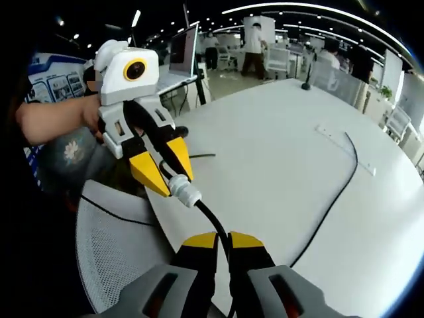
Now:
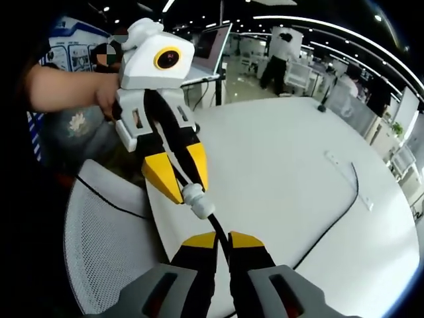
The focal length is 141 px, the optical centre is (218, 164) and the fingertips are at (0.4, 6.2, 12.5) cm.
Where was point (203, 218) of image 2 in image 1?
[190, 206]
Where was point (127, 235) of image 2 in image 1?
[136, 242]
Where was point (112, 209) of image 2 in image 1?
[120, 221]
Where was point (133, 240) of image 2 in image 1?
[143, 247]
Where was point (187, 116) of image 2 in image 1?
[164, 117]
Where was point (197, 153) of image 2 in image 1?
[177, 147]
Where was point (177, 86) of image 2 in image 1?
[152, 92]
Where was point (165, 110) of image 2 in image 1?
[143, 115]
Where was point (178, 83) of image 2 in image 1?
[151, 90]
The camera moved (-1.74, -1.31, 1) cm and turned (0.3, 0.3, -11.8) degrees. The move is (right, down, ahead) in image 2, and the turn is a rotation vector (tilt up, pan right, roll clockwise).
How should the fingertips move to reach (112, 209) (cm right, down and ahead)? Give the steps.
Match in image 1: (120, 221)
Lens distortion: too large to triangulate
Depth ≈ 20.3 cm
Right of the camera ≈ -20.1 cm
Down from the camera ≈ 8.6 cm
Offset = (right, down, depth) - fingertips = (-20.1, 8.6, 20.3) - (0.4, 6.2, 12.5) = (-20.5, 2.4, 7.8) cm
Between the fingers? no
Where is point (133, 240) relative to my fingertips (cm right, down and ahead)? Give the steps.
Match in image 1: (143, 247)
Lens distortion: too large to triangulate
Depth ≈ 20.6 cm
Right of the camera ≈ -16.3 cm
Down from the camera ≈ 14.7 cm
Offset = (right, down, depth) - fingertips = (-16.3, 14.7, 20.6) - (0.4, 6.2, 12.5) = (-16.7, 8.5, 8.1) cm
Between the fingers? no
